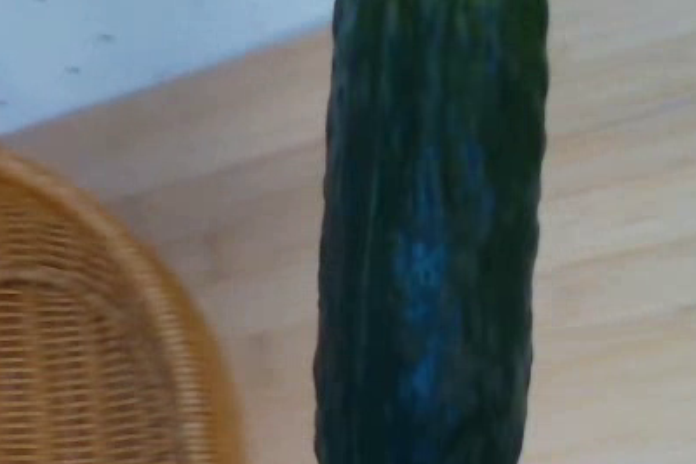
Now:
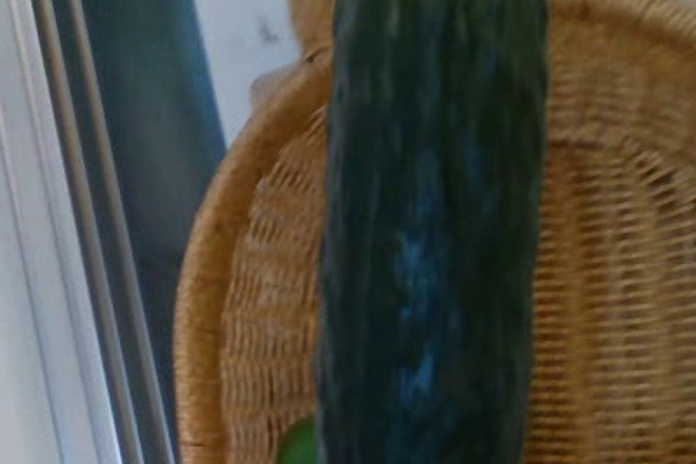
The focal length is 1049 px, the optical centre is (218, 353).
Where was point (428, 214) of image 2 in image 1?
moved
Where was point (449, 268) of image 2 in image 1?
moved
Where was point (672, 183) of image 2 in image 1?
[107, 320]
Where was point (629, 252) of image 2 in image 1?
[80, 378]
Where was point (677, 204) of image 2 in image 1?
[112, 338]
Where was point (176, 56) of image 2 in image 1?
out of view
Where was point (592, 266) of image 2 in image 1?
[53, 389]
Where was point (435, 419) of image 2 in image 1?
moved
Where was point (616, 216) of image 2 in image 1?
[70, 346]
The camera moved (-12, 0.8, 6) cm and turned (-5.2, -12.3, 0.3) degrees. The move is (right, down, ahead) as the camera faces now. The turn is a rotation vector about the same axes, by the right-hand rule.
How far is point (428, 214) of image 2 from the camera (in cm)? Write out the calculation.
Same point in image 1: it moved, so can't triangulate
Depth ~ 14.6 cm
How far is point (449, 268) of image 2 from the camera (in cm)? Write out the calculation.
Same point in image 1: it moved, so can't triangulate
Depth ~ 14.8 cm
